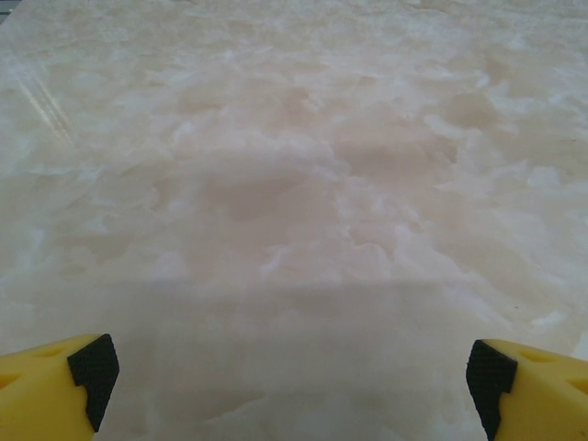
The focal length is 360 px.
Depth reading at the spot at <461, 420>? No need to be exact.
13 cm
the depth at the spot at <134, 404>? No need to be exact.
13 cm
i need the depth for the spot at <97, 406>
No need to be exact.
9 cm
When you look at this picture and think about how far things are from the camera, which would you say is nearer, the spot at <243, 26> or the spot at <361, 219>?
the spot at <361, 219>
